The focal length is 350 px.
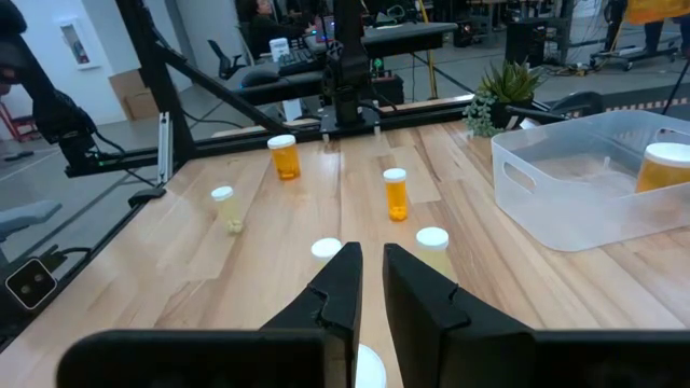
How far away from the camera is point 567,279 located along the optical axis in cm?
31.0

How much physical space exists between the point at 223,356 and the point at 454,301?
48 mm

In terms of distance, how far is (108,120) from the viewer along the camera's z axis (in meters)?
4.022

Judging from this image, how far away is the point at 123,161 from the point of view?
2.502ft

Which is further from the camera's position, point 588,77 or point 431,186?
point 588,77

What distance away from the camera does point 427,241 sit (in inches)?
11.30

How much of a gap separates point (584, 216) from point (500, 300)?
4.35 inches

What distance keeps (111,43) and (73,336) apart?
4.548m

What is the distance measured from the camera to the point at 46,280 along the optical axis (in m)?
0.386

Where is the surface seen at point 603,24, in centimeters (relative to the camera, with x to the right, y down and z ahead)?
(251.2, -167.0, 337.3)

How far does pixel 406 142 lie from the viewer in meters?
0.654

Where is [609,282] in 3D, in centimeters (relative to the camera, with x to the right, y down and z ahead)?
(22.9, 7.5, 30.0)

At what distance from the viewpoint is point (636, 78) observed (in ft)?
9.705

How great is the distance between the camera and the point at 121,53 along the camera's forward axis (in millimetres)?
3914

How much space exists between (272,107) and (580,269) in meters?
0.743

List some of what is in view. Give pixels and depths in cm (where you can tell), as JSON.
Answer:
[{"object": "bottles", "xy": [326, 249]}, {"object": "bottle", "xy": [663, 170], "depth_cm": 33.4}]

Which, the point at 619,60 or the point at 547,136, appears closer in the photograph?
the point at 547,136

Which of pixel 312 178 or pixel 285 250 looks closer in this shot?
pixel 285 250
